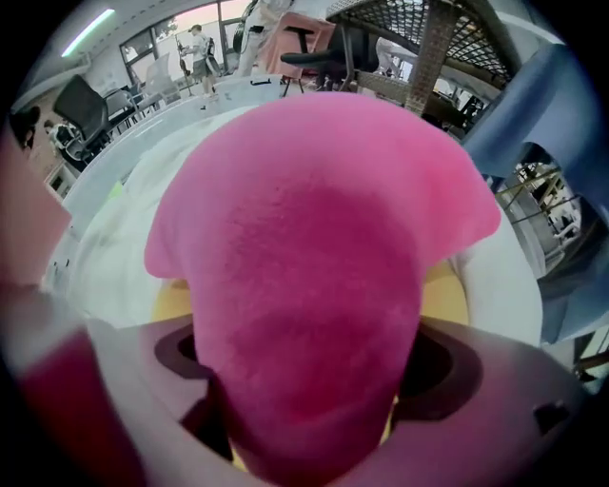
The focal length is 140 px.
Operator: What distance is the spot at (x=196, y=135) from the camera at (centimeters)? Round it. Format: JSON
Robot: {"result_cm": 25}
